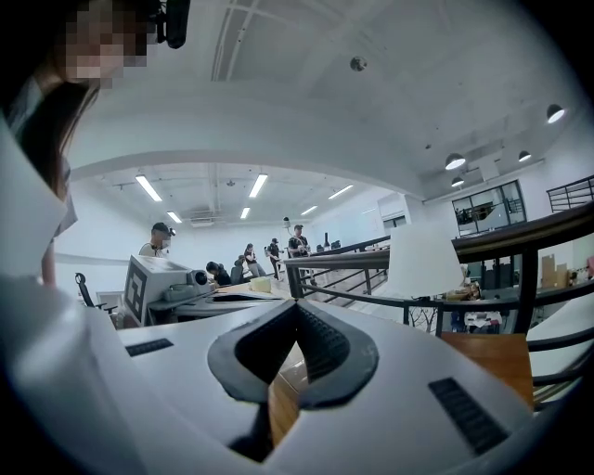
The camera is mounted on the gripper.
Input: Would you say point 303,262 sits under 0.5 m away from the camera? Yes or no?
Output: No
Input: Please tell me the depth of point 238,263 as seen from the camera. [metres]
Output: 2.968 m
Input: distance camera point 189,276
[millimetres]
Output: 136 mm
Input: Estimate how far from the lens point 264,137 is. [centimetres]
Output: 145.1 cm
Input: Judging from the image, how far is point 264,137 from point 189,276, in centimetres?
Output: 179.1 cm
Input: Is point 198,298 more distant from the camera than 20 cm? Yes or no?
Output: No
